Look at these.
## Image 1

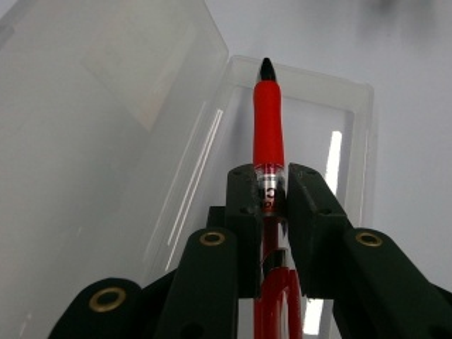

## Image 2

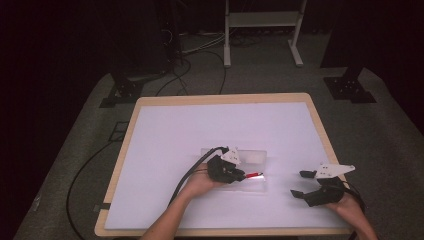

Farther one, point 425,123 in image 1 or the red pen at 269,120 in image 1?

Point 425,123 in image 1

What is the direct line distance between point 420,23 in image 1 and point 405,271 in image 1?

About 20.0 cm

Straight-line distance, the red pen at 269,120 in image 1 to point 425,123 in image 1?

About 10.8 cm

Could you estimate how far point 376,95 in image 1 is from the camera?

About 16.6 cm

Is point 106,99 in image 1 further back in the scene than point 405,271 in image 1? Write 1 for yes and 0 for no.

1

